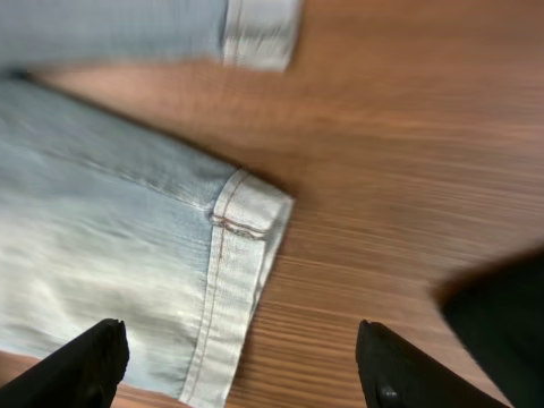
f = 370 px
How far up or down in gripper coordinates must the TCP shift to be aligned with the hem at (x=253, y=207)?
25 mm down.

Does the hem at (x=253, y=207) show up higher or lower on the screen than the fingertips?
Higher.

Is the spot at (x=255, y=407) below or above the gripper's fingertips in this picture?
Below.

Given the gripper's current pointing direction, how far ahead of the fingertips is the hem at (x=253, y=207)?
About 132 mm.

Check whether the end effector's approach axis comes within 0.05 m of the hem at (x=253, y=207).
Yes

